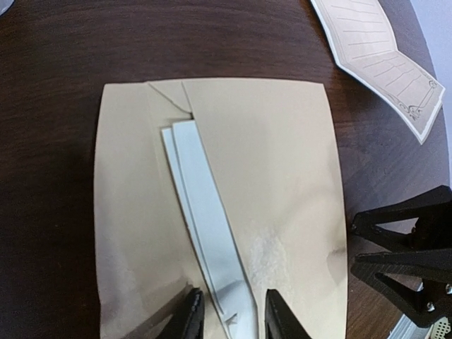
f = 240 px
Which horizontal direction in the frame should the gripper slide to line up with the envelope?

right

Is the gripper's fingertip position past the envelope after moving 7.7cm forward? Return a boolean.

true

